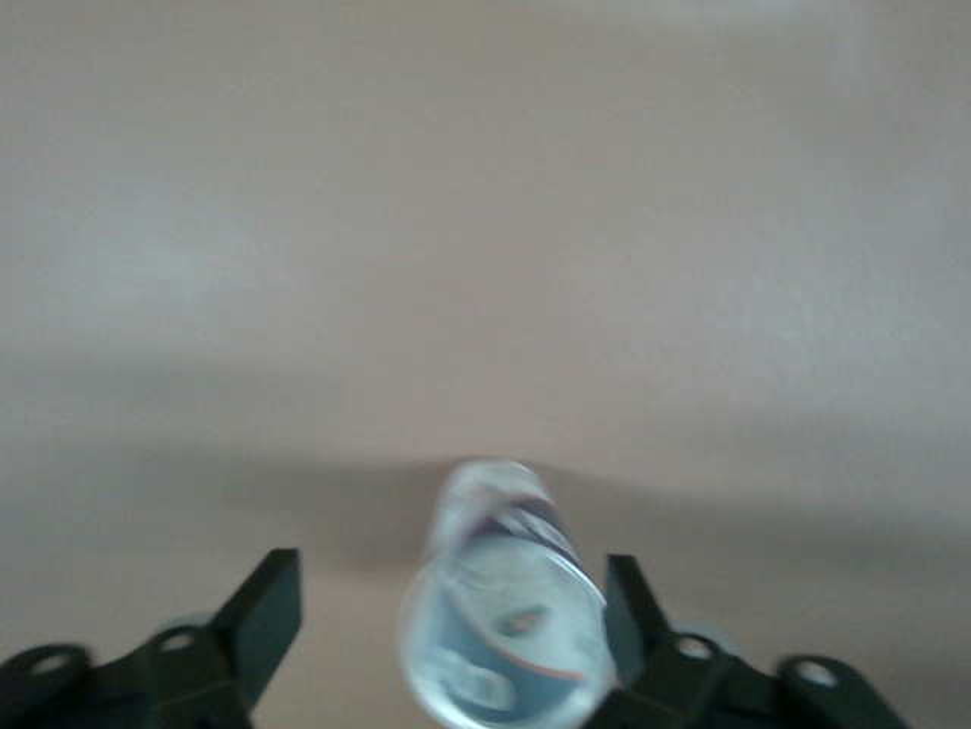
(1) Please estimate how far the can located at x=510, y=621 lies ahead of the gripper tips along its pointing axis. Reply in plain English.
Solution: For the fingertips to be even with the can located at x=510, y=621, the arm must advance 0.057 meters.
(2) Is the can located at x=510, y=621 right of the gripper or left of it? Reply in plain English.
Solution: From the hand's current position, the can located at x=510, y=621 is to the right.
